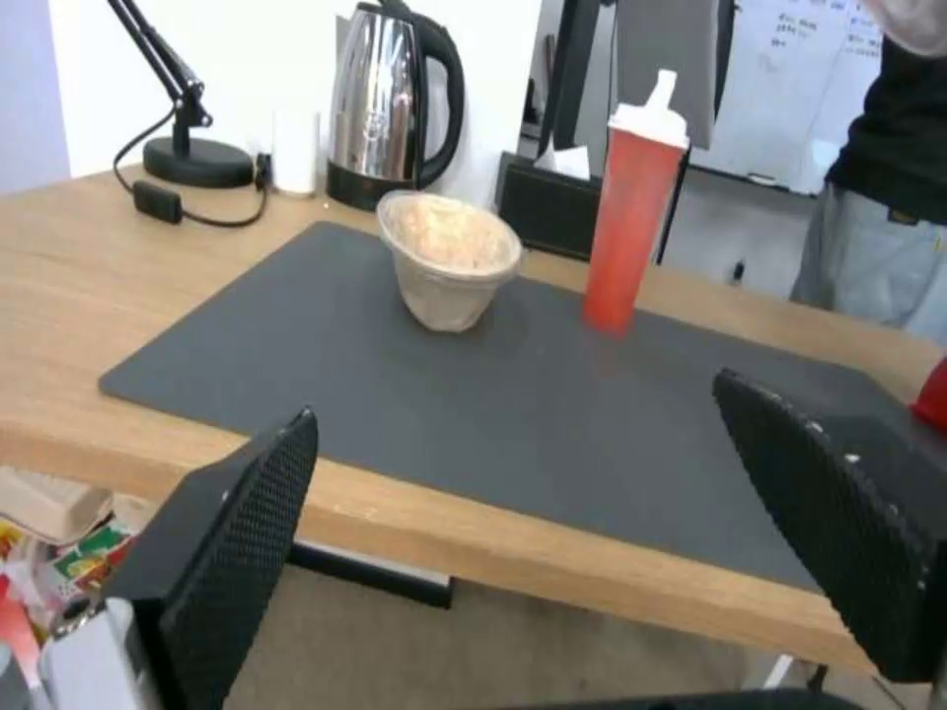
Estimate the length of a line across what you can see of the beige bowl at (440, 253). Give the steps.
Real size ≈ 15.6 cm
Opposite edges: (380, 202), (492, 297)
Size in pixels = sqrt((492 - 380)^2 + (297 - 202)^2) = 147 px
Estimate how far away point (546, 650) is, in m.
1.23
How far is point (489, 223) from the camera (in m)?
0.58
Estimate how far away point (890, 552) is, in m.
0.07
